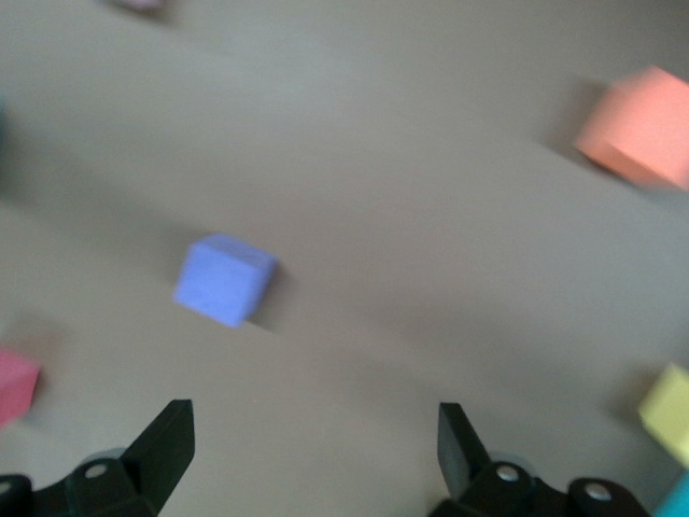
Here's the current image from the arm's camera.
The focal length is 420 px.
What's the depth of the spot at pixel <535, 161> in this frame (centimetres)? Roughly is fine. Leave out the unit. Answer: 38
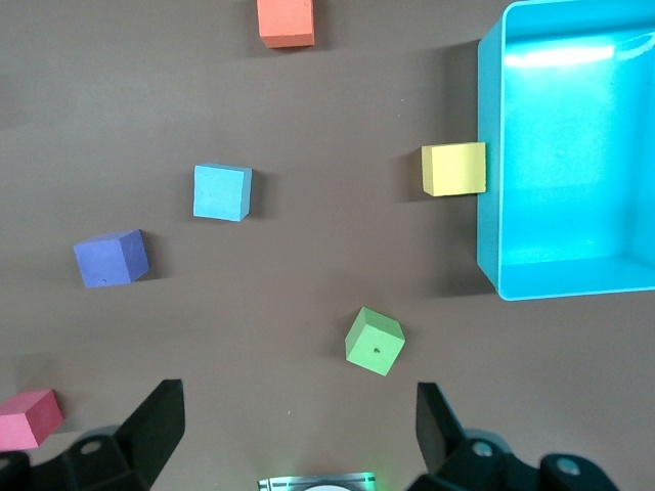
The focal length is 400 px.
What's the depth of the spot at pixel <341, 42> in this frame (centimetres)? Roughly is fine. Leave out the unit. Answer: 49
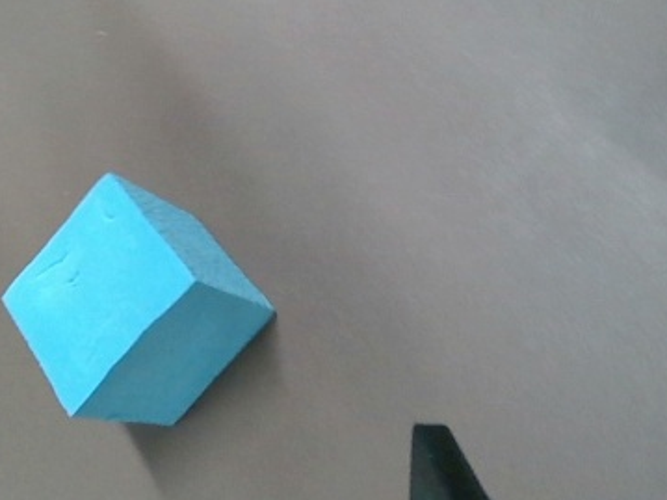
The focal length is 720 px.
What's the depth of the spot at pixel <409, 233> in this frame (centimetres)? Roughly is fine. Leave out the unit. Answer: 27
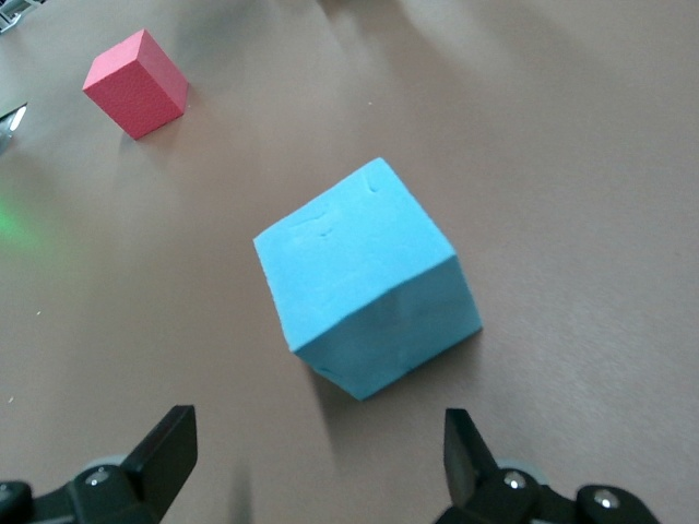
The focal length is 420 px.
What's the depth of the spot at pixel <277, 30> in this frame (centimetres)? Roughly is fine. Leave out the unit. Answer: 42
